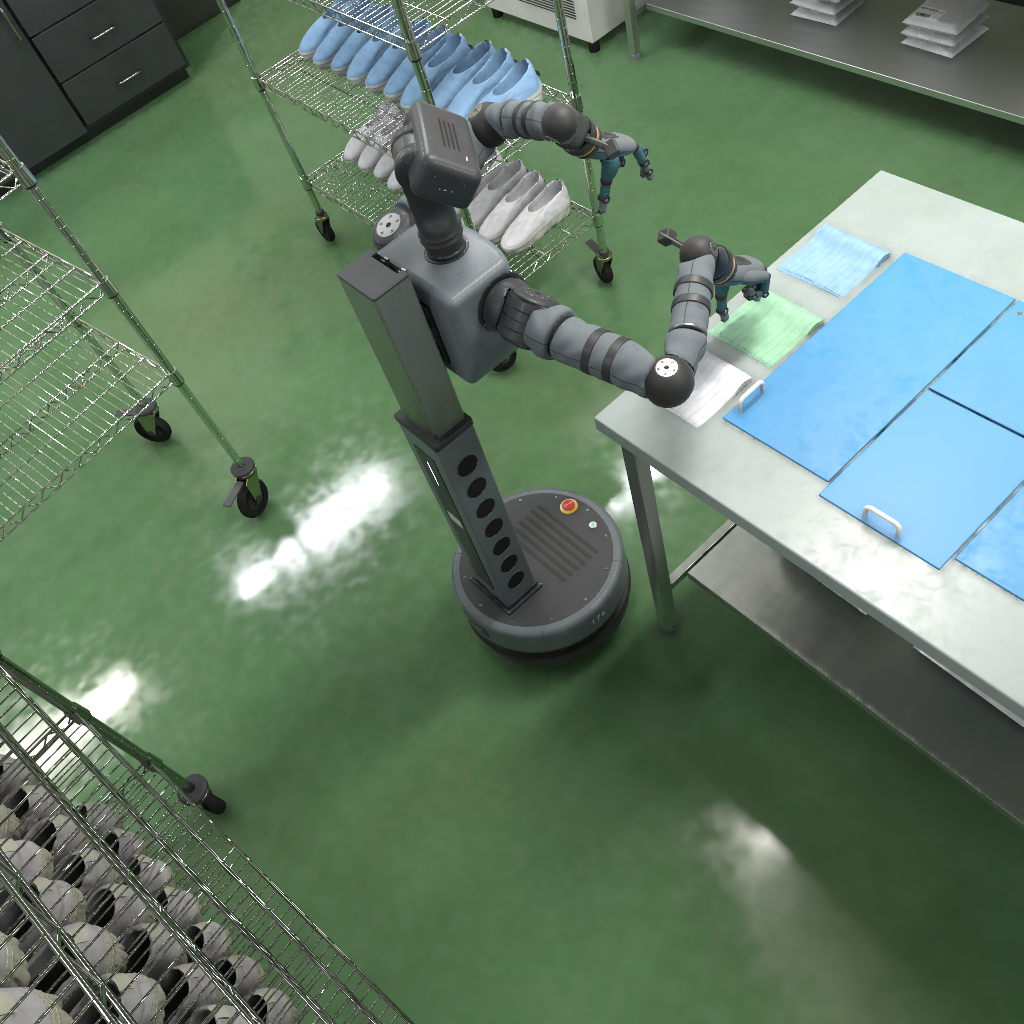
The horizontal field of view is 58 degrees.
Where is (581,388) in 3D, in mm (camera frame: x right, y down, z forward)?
(219, -390, 2933)

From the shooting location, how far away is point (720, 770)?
2153mm

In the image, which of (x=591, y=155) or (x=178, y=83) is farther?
(x=178, y=83)

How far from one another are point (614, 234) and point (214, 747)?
7.100ft

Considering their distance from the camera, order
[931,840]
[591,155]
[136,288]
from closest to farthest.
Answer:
[591,155], [931,840], [136,288]

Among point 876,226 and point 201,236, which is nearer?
point 876,226

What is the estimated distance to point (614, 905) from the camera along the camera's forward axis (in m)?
2.037

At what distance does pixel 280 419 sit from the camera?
316.5cm

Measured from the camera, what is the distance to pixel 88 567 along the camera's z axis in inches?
117.05

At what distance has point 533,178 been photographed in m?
2.980

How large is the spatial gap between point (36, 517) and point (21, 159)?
2.232 metres

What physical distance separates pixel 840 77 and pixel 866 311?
2.315 m

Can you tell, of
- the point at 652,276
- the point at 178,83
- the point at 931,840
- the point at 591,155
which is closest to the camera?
the point at 591,155

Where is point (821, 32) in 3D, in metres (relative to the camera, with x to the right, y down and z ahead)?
(1.132, -1.753, 3.396)

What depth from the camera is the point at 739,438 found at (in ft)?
5.330

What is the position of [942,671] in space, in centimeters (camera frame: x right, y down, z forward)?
(91.1, 33.8, 196.6)

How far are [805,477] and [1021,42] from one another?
2.484m

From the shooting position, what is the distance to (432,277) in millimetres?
1569

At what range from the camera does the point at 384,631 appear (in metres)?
2.580

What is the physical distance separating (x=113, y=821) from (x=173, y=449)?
156.2 cm

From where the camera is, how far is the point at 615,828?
2.132 meters

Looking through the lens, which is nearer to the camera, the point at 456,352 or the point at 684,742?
the point at 456,352

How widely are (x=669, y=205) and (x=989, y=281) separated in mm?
1807
